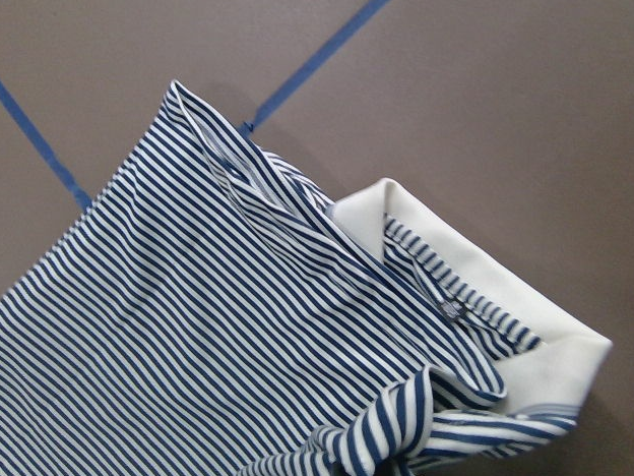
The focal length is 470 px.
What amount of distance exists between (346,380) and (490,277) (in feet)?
0.34

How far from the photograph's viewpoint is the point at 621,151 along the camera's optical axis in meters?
0.28

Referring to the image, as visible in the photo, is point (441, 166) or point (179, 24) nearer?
point (441, 166)

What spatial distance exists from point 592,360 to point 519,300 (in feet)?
0.15

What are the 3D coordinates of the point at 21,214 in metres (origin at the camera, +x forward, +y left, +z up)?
(0.359, 0.224, 0.018)

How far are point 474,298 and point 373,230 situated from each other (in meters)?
0.07

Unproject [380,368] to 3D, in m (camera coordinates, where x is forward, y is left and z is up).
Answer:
(0.279, -0.038, -0.077)

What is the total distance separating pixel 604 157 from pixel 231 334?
0.25m

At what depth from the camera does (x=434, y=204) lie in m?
0.29

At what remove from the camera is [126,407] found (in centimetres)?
31.9

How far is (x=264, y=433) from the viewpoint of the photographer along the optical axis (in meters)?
0.30

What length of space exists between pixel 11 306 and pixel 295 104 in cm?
24.9

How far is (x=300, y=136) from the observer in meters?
0.32

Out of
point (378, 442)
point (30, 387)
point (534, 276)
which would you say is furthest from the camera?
point (30, 387)

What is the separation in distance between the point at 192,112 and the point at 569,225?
25.3 centimetres

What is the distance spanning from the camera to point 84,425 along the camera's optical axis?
0.33 meters

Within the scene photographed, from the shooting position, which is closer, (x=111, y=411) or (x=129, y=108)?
(x=111, y=411)

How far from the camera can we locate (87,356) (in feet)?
1.08

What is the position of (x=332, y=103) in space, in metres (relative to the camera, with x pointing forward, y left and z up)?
(0.315, -0.011, 0.091)

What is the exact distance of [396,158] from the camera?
302mm

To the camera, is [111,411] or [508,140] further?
[111,411]

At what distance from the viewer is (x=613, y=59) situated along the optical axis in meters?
0.28

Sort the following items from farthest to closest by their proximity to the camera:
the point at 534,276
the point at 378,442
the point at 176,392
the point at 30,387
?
the point at 30,387 → the point at 176,392 → the point at 534,276 → the point at 378,442
